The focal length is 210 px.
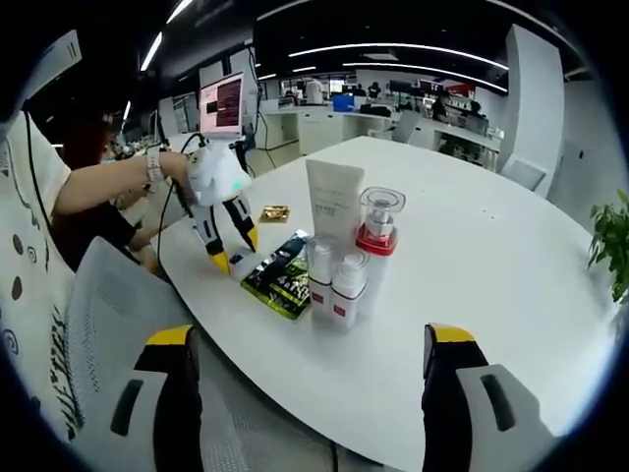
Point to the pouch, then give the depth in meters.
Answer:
(278, 275), 0.318 meters

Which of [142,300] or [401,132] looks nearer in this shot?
[142,300]

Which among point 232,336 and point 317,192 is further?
point 232,336

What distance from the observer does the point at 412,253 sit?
0.342m

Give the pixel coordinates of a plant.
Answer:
(614, 241)

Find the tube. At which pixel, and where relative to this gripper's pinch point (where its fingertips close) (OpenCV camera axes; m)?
(334, 205), offset (0.010, -0.085, 0.063)

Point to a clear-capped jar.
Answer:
(377, 231)

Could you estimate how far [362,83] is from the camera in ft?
13.788

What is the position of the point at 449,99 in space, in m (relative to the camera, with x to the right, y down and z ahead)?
(2.618, -2.600, 2.640)

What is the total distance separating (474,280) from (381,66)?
5.707 metres

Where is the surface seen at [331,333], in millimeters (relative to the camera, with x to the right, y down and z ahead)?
(25, 121, 241)

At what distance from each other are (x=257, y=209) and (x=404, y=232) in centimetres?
33.9

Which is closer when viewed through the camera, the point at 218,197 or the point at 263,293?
the point at 218,197

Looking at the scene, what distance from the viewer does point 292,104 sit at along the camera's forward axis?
3.369 metres

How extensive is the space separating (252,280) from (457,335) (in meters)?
0.292

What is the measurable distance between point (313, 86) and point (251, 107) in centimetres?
137.1

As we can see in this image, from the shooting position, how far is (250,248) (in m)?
0.379

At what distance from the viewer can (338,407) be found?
0.165 meters

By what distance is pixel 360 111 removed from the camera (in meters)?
2.278

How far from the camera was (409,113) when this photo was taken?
1667 millimetres

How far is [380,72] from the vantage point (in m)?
3.794
